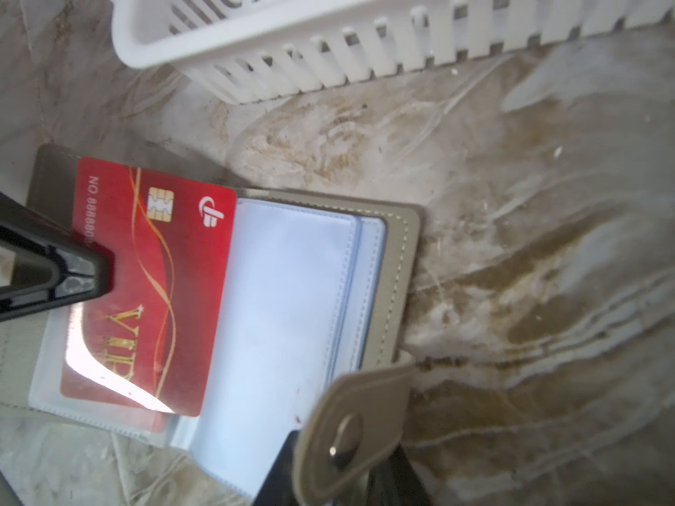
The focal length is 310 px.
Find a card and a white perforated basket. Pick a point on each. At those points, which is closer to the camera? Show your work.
Card: pixel (153, 219), depth: about 11.3 cm
White perforated basket: pixel (260, 50), depth: about 9.2 cm
Compare the depths: 9.2 < 11.3
Answer: white perforated basket
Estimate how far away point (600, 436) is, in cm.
7.8
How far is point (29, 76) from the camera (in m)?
0.212
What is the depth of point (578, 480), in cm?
7.9
